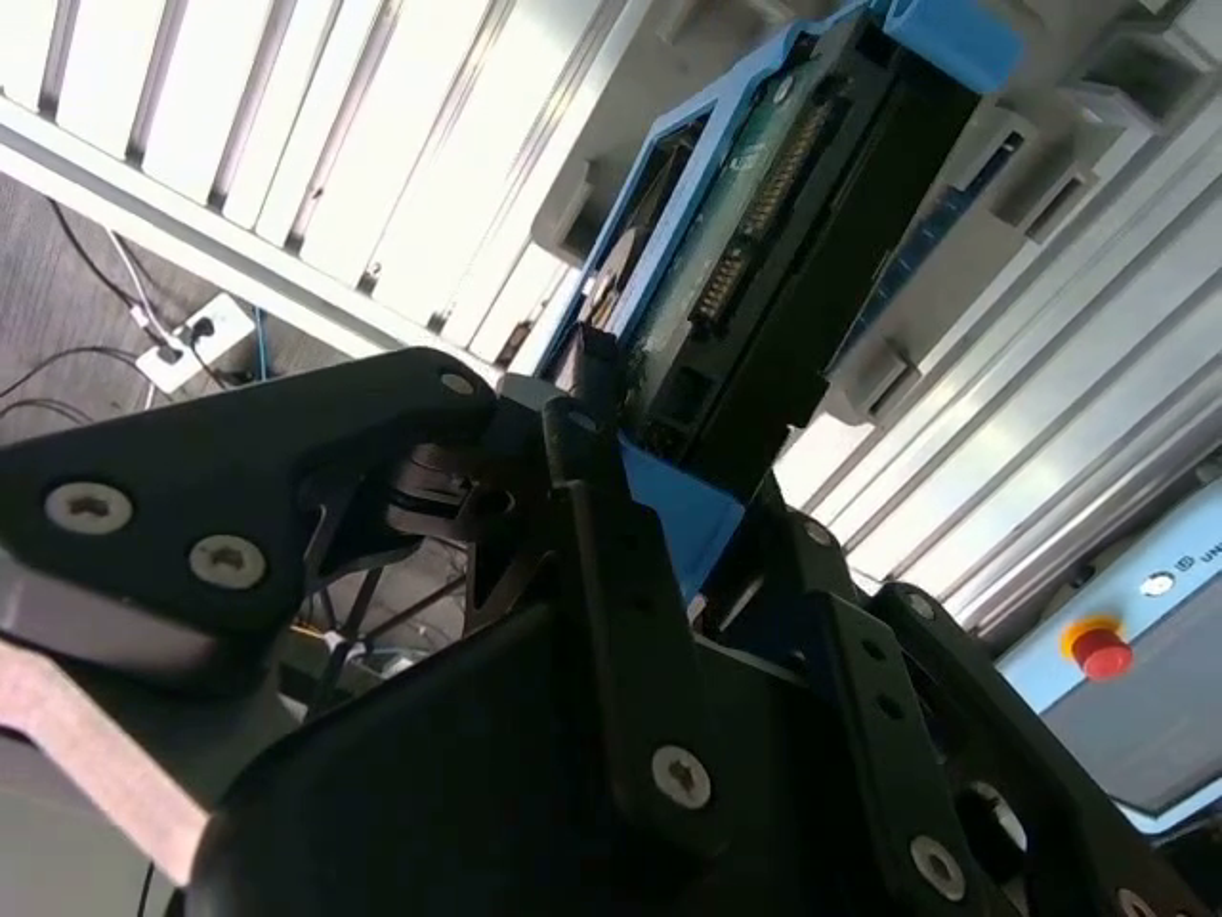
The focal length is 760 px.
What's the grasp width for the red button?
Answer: 2.8 cm.
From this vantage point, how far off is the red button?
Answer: 43.5 cm.
